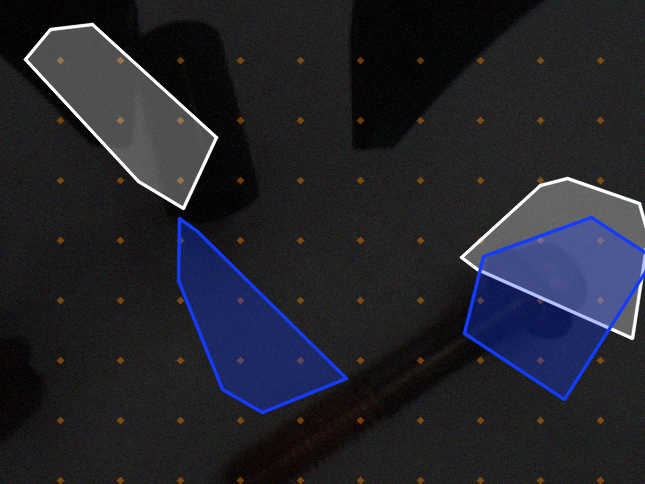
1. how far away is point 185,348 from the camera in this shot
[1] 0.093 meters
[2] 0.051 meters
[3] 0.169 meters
3
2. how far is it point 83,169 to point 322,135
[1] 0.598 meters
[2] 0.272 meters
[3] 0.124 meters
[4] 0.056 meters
4
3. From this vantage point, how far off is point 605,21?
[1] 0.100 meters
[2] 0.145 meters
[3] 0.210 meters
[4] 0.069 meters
3
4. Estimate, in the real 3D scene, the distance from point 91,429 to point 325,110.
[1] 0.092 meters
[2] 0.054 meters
1
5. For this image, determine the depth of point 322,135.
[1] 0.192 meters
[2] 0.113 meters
1
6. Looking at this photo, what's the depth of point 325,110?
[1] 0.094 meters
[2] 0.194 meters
2
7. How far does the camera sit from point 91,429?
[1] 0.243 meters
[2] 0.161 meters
2
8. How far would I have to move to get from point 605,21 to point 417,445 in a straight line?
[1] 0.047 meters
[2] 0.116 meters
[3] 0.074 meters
2
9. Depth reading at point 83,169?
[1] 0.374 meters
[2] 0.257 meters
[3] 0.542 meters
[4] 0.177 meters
4
